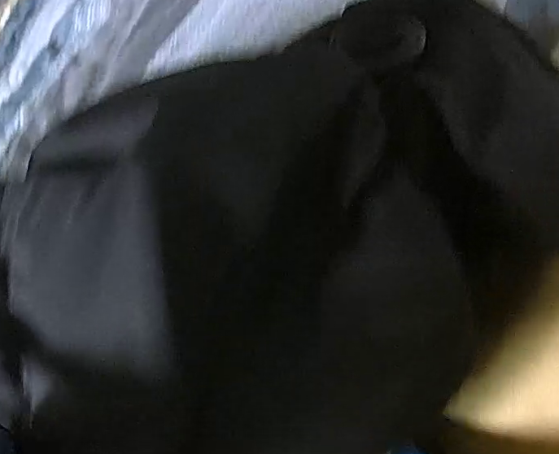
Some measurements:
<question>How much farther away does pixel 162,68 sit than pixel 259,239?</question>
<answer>0.130 meters.</answer>
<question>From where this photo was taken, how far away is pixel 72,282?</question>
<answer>0.102 meters.</answer>
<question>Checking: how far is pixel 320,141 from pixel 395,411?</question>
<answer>0.053 meters.</answer>
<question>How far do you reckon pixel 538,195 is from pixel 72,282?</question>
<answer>0.099 meters.</answer>
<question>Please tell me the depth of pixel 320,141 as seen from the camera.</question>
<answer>0.097 meters.</answer>
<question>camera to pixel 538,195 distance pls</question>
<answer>0.090 meters.</answer>
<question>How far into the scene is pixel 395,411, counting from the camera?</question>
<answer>0.087 meters.</answer>
